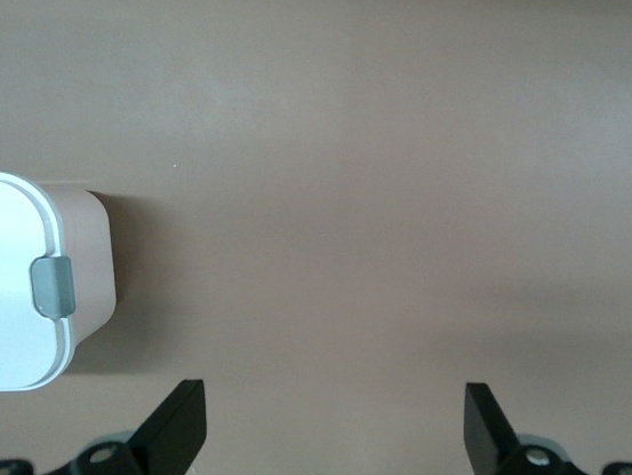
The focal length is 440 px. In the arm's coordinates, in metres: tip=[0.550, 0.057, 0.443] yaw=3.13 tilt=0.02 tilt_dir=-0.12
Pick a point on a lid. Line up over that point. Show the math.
Lid: at (37, 282)
Going straight down, the gripper lands at: (363, 239)
Offset right in the image ≈ -0.340 m
Offset up in the image ≈ -0.023 m
Image right, in the arm's axes = (cos(yaw), sin(yaw)) = (cos(3.13), sin(3.13)) = (-1.000, 0.012)
Image up, in the arm's axes = (-sin(yaw), cos(yaw)) = (-0.012, -1.000)
Move = offset right × image right + offset up × image up = -0.340 × (-1.000, 0.012) + (-0.023) × (-0.012, -1.000) = (0.340, 0.019) m
New position = tip + move = (0.550, 0.057) + (0.340, 0.019) = (0.890, 0.076) m
Distance to move = √(0.340² + 0.019²) = 0.341 m
Lined up before the move (within 0.02 m)? 0.341 ≥ 0.02, so no
